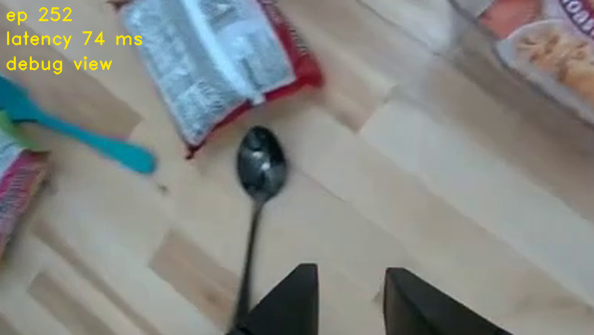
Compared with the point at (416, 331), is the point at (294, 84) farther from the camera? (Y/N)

Y

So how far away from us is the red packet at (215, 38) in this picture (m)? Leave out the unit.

0.339

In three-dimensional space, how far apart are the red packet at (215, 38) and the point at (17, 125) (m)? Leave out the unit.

0.203

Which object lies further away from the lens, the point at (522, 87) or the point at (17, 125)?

point at (17, 125)

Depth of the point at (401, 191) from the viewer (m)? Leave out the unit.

0.343

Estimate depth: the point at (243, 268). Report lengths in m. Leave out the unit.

0.364

